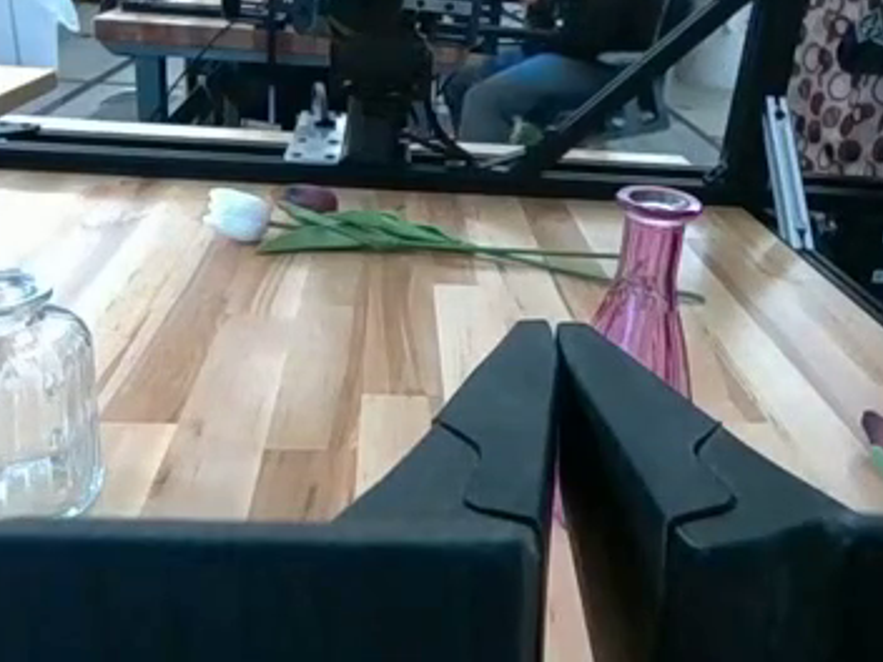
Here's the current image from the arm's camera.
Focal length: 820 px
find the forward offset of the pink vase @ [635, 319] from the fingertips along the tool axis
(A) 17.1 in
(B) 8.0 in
B
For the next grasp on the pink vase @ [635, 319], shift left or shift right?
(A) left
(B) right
B
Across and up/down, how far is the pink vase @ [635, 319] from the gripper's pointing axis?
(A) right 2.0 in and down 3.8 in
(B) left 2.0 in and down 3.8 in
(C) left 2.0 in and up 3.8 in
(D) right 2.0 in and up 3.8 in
A
